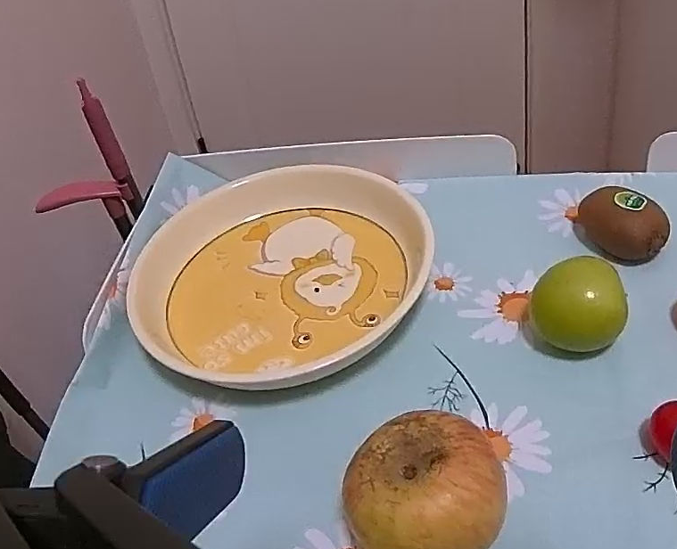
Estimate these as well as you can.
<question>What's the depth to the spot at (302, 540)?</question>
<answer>0.313 metres</answer>
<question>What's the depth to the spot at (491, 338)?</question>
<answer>0.388 metres</answer>
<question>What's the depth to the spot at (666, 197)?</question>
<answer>0.451 metres</answer>
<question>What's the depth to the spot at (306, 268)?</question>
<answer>0.454 metres</answer>
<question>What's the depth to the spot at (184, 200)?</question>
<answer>0.501 metres</answer>
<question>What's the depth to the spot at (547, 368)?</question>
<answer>0.363 metres</answer>
